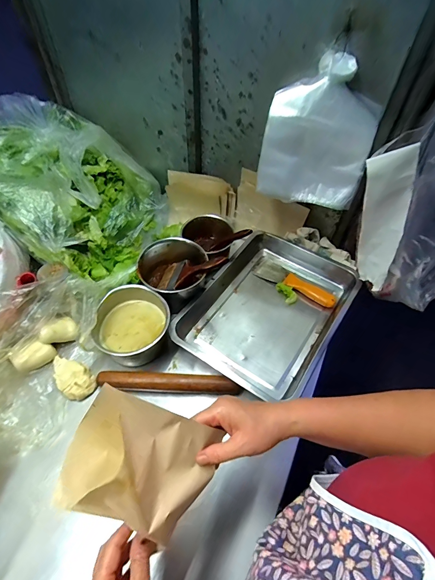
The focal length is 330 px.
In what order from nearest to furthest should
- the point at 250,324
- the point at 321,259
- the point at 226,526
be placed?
1. the point at 226,526
2. the point at 250,324
3. the point at 321,259

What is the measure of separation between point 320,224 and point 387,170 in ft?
0.900

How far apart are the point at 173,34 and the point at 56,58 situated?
364 mm

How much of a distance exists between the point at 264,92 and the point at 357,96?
7.57 inches

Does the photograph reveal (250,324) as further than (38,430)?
Yes

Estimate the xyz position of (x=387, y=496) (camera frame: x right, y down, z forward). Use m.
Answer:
(0.140, 0.170, 0.268)

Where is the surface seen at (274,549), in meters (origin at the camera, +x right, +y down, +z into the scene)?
(0.052, 0.234, 0.293)

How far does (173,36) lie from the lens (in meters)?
0.689

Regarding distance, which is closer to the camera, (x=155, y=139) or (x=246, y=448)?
(x=246, y=448)

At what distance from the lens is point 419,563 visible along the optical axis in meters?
0.204

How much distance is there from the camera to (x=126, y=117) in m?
0.886

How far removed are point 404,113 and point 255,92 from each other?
0.994 ft

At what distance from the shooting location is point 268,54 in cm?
66.3

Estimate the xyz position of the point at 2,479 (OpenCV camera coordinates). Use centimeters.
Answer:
(-38.3, 33.7, 57.9)

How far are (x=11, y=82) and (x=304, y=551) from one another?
1264mm

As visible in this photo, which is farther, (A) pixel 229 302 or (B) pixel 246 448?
(A) pixel 229 302

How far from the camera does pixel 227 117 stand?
0.763m

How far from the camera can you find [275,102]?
625 mm

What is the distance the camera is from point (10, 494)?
538 mm

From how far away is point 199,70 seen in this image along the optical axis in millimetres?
711

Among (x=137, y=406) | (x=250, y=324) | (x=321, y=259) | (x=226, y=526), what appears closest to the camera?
(x=137, y=406)

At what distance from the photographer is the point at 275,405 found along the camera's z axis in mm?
395

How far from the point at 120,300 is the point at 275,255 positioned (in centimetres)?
41.2
